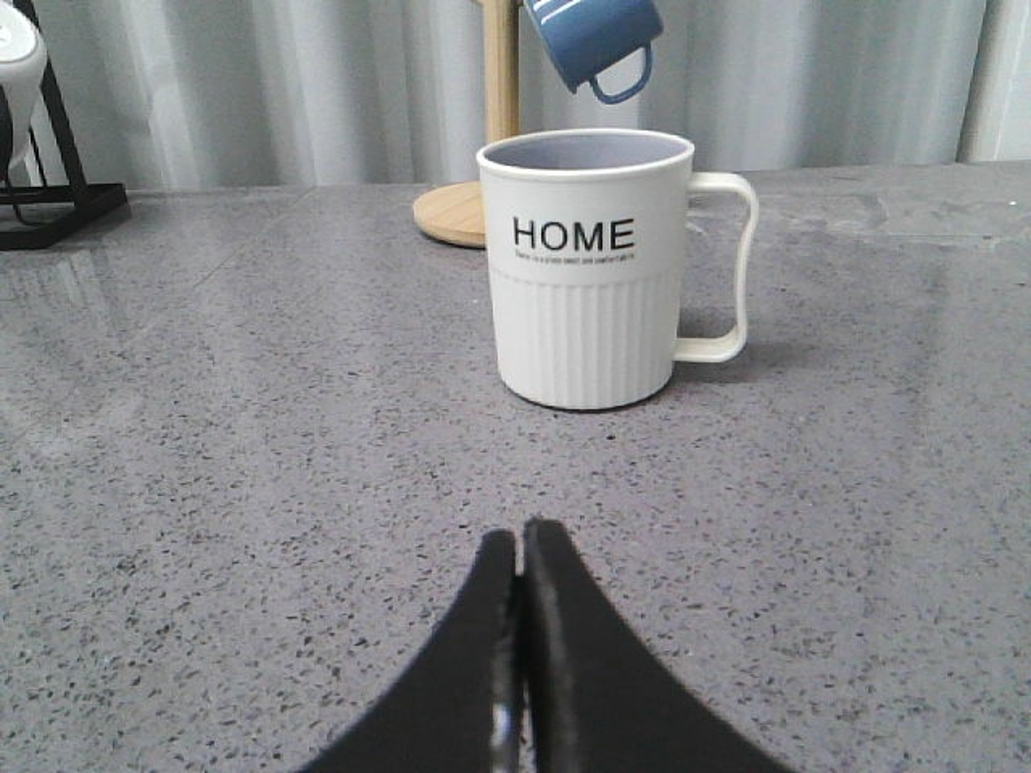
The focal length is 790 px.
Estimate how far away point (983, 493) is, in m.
0.254
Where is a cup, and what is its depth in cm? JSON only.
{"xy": [585, 205], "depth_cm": 26.5}
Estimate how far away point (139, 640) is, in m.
0.213
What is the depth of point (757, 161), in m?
0.686
